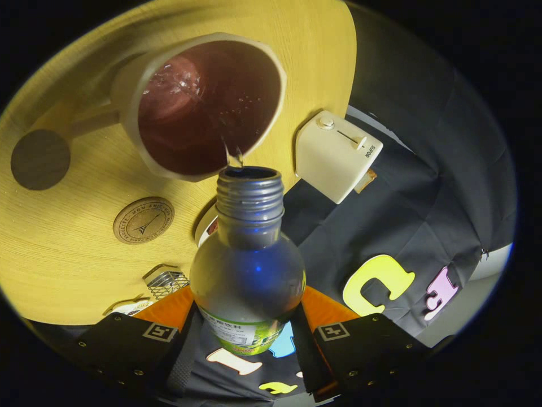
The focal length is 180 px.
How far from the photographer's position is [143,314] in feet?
0.228

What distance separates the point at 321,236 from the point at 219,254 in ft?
2.099

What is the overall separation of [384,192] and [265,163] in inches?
23.62

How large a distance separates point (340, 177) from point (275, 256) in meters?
0.345

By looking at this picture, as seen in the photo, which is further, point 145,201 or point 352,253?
point 352,253

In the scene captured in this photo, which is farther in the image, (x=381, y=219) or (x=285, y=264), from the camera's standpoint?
(x=381, y=219)

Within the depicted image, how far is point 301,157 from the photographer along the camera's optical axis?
437mm

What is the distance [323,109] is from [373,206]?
49.6cm

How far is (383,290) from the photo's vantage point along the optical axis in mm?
584

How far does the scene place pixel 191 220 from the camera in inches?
13.12

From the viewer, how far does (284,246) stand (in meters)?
0.088

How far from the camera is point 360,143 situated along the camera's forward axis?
0.337 meters

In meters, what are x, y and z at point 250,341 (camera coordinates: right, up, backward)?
(-0.010, -0.104, -0.089)

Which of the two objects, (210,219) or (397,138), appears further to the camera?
(397,138)

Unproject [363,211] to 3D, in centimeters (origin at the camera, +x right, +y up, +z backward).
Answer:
(38.1, -3.4, -69.0)

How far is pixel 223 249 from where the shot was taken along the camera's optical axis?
3.17 inches

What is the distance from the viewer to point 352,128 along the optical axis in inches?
14.01
